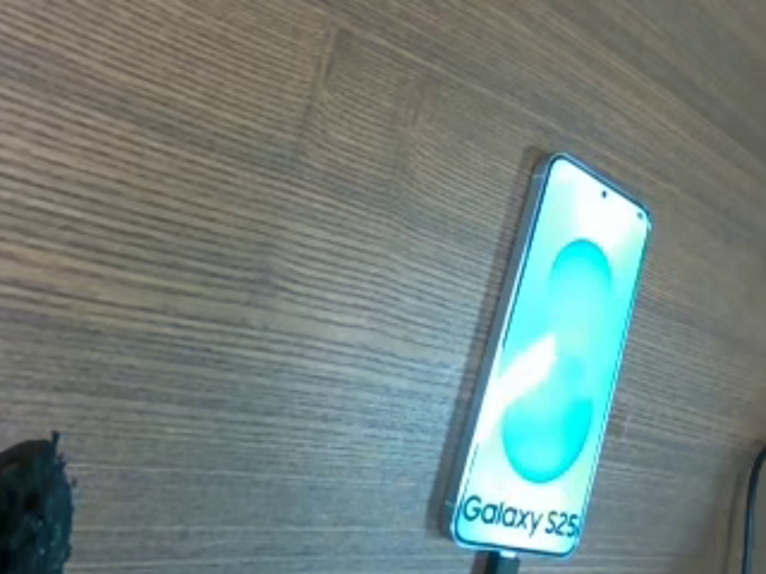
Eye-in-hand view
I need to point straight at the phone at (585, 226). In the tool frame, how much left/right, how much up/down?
right by 2.2 inches / down by 2.6 inches

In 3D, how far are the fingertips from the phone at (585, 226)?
~8.7 inches

